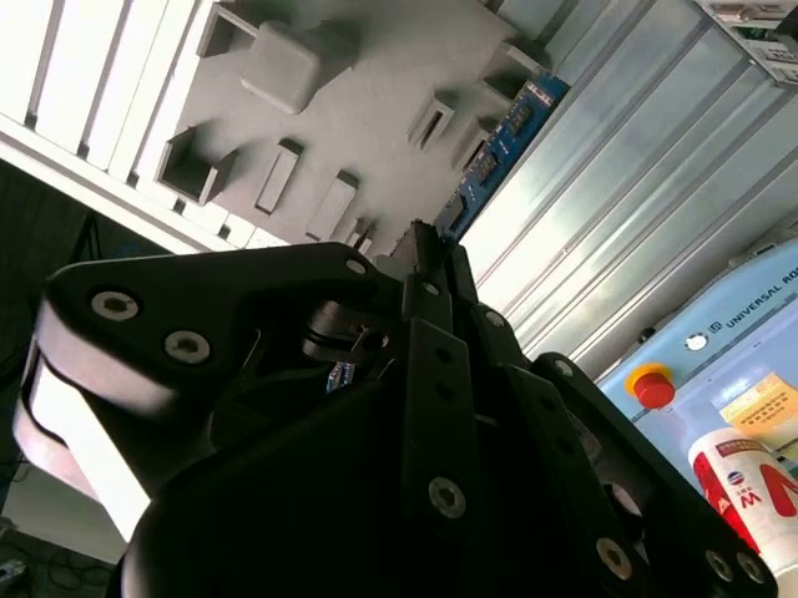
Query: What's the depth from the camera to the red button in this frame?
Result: ~15.4 inches.
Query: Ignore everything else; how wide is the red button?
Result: ~1.1 inches.
